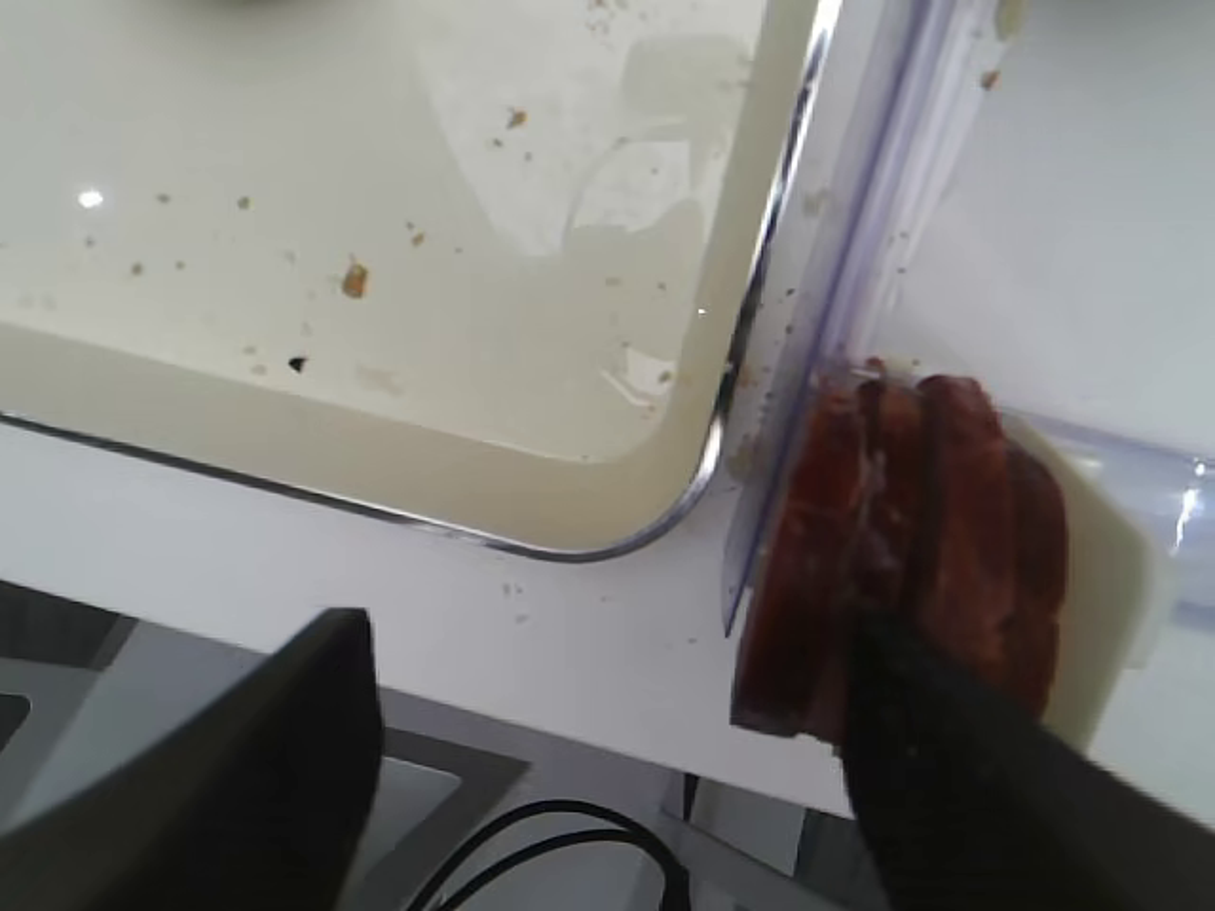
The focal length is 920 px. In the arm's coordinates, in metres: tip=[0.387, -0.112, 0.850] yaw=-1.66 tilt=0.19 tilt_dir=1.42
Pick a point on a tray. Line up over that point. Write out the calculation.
Tray: at (411, 260)
Going straight down, the gripper lands at: (676, 468)
Offset right in the image ≈ -0.056 m
Offset up in the image ≈ 0.037 m
Image right, in the arm's axes = (cos(yaw), sin(yaw)) = (cos(-1.66), sin(-1.66)) = (-0.089, -0.996)
Image up, in the arm's axes = (-sin(yaw), cos(yaw)) = (0.996, -0.089)
Move = offset right · image right + offset up · image up = -0.056 · (-0.089, -0.996) + 0.037 · (0.996, -0.089) = (0.042, 0.052) m
New position = tip + move = (0.387, -0.112) + (0.042, 0.052) = (0.429, -0.060) m
Length of the move = √(0.042² + 0.052²) = 0.067 m
Lined up to begin with (within 0.02 m)? 0.067 ≥ 0.02, so no
